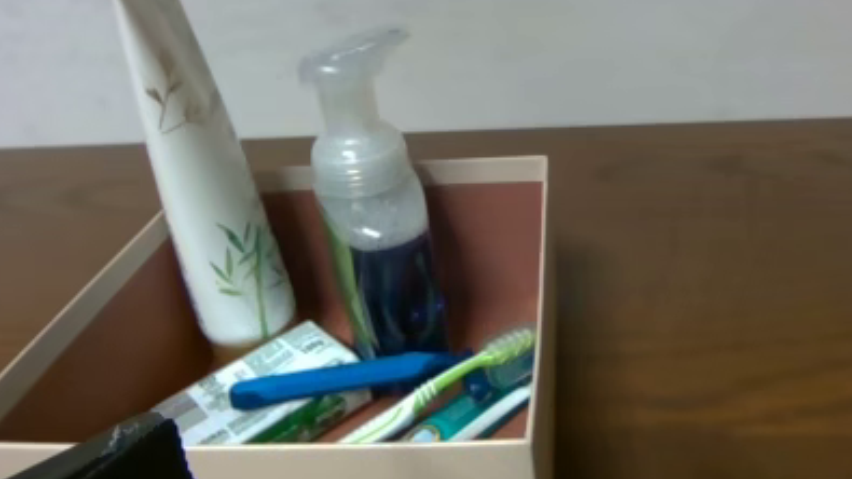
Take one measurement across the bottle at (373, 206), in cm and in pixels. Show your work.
Real span: about 13.8 cm
Opposite edges: (350, 40), (394, 352)
Apparent span = sqrt((394 - 350)^2 + (352 - 40)^2) = 315 px
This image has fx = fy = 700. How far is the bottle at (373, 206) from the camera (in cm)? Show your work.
Depth = focal length * real span / apparent span = 700 * 13.8 / 315 = 30.7 cm
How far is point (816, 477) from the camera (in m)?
0.288
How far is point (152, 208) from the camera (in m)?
0.545
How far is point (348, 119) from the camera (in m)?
0.285
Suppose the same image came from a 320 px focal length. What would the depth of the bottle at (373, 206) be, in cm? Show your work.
Depth = focal length * real span / apparent span = 320 * 13.8 / 315 = 14.0 cm
